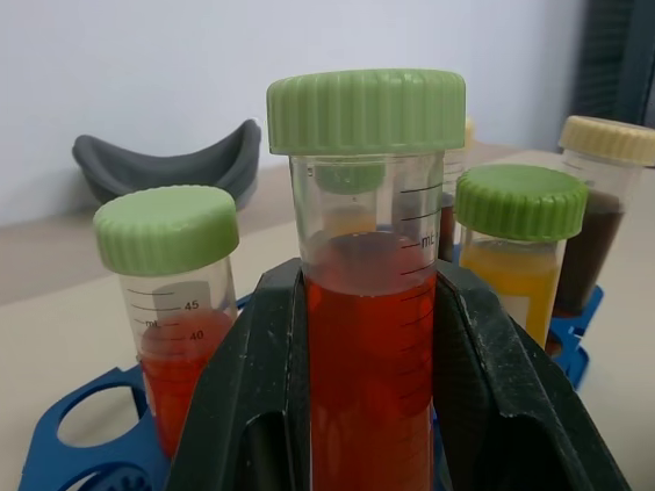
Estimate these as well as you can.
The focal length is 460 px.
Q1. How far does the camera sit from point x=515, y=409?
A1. Close to 5.8 cm.

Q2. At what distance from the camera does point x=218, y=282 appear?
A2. Looks like 11.9 cm.

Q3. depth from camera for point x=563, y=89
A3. It's roughly 105.8 cm from the lens.

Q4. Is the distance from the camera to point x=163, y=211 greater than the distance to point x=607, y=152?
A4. Nope.

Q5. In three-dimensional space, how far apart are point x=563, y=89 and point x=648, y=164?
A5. It comes to 104.9 cm.

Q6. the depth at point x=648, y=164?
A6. That's 16.3 cm.

